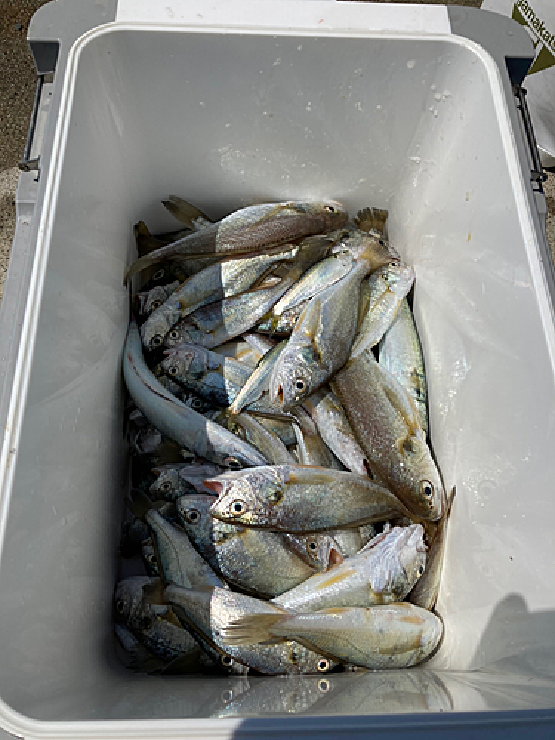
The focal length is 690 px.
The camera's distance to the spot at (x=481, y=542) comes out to 55.1 cm.
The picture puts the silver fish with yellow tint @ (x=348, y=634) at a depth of 53.3 cm.
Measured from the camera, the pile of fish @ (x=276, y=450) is 63.8 cm away.
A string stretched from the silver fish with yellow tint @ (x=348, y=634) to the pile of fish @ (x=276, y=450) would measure 17.7 cm.
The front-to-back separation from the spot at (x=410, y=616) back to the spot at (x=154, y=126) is 9.3 cm.
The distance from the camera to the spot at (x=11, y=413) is 46.1 cm.
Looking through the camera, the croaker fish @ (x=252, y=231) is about 67.9 cm away.
